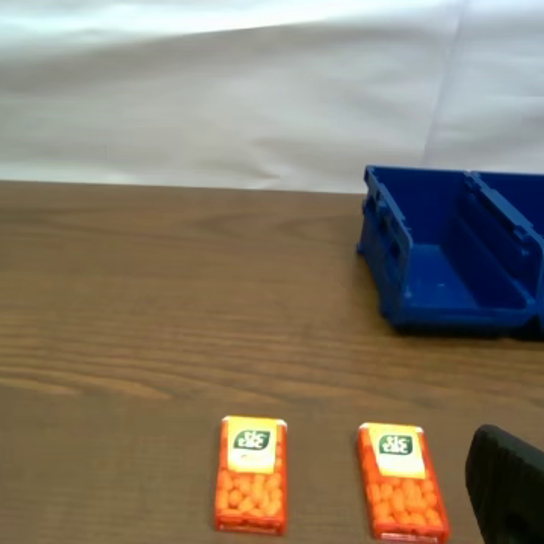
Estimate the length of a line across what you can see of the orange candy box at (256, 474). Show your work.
True size ≈ 3.6 cm
Edges: (219, 472), (286, 477)
Size in the image = √((286 - 219)² + (477 - 472)²) = 67 px
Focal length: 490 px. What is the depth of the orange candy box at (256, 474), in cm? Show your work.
Distance = focal length · true size / size in the image = 490 · 3.6 / 67 = 26.3 cm
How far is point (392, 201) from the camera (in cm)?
38.8
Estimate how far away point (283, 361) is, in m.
0.351
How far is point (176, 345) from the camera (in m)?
0.362
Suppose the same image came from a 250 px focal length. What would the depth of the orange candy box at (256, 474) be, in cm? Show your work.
Distance = focal length · true size / size in the image = 250 · 3.6 / 67 = 13.4 cm
